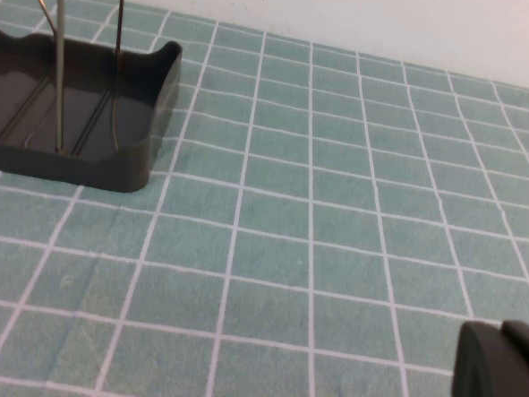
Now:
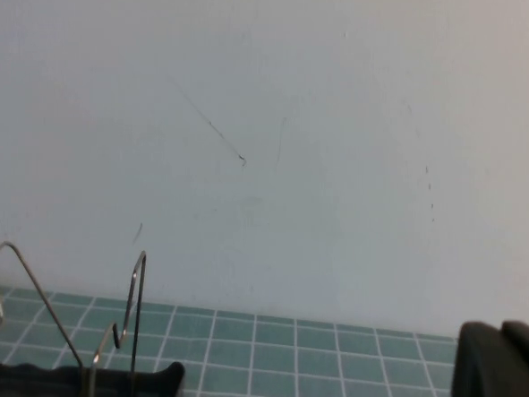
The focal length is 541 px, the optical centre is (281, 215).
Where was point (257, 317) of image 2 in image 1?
[267, 34]
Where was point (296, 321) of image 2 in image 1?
[313, 44]
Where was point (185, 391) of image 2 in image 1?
[181, 85]
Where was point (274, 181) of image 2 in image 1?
out of view
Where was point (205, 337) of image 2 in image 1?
[205, 42]
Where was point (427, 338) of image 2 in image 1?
[460, 77]
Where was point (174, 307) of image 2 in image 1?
[168, 11]
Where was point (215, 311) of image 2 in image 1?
[217, 21]
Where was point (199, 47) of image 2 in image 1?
out of view
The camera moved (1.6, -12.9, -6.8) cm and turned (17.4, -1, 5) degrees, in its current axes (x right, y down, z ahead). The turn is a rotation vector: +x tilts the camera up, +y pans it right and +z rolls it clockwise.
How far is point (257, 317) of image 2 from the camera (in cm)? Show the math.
Match in image 1: (267, 34)
Lens distortion: small
With the camera's turn undone = (267, 34) rotated by (-17.4, 1, -5) degrees = (269, 206)
Disparity in y = 206 - 317 = -111 px
Pixels from centre = 206 - 215 = -9 px
Depth = (focal length * move down - pixels from centre * move ahead) / disparity = (541 * (-12.9) - (-9) * (-6.8)) / (-111) = (-6978.9 - 61.2) / (-111) = -7040.1 / (-111) = 63.4 cm
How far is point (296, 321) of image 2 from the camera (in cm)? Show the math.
Match in image 1: (313, 44)
Lens distortion: small
With the camera's turn undone = (313, 44) rotated by (-17.4, 1, -5) degrees = (313, 211)
Disparity in y = 211 - 321 = -110 px
Pixels from centre = 211 - 215 = -4 px
Depth = (focal length * move down - pixels from centre * move ahead) / disparity = (541 * (-12.9) - (-4) * (-6.8)) / (-110) = (-6978.9 - 27.2) / (-110) = -7006.1 / (-110) = 63.7 cm
